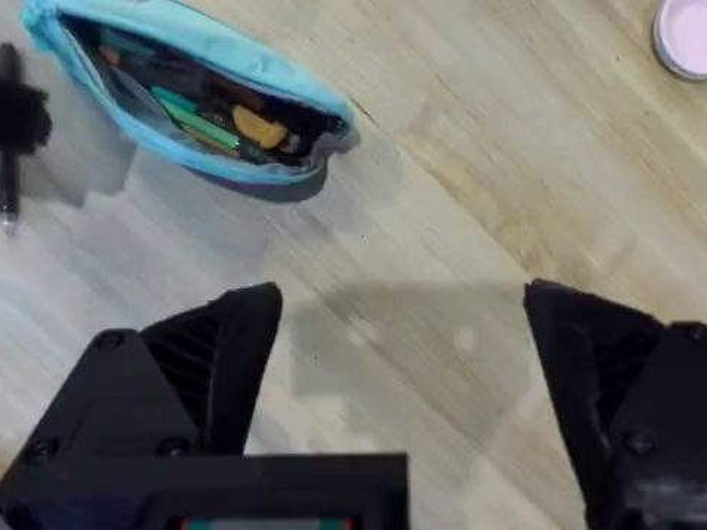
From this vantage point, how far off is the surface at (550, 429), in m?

0.444 metres

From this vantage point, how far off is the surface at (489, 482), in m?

0.442 metres

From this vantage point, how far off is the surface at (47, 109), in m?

0.431 metres

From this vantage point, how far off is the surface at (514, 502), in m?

0.442 metres

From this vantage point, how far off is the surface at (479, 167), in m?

0.444 metres

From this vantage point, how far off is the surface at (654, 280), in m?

0.448 metres

